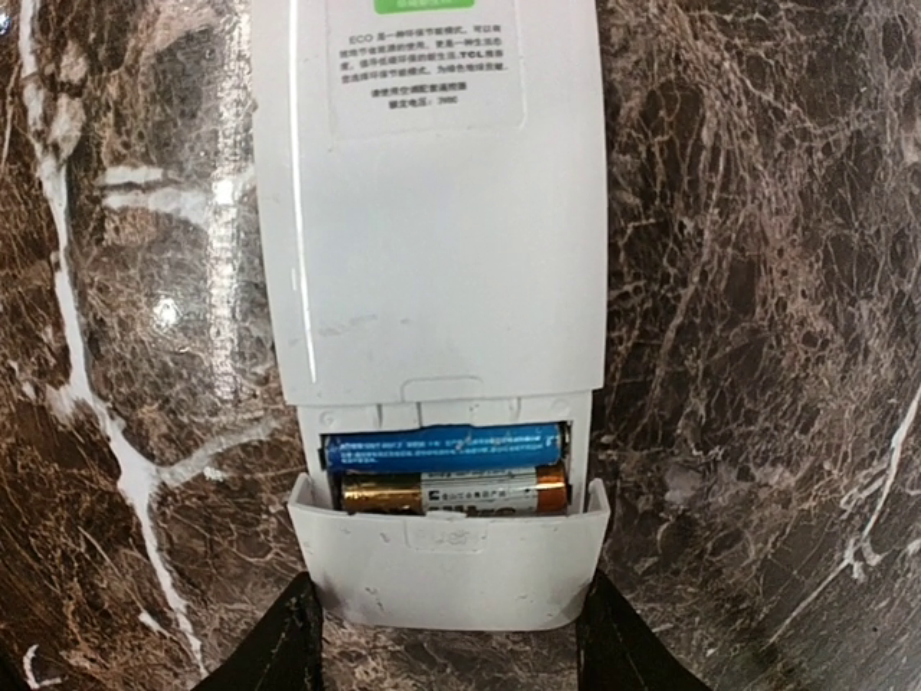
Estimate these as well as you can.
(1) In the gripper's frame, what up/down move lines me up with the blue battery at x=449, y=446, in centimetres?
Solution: 3.5 cm up.
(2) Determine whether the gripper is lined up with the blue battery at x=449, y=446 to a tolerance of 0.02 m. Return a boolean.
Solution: false
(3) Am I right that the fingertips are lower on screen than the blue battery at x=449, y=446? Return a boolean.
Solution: True.
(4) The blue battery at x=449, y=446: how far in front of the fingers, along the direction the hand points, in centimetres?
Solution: Approximately 0.7 cm.
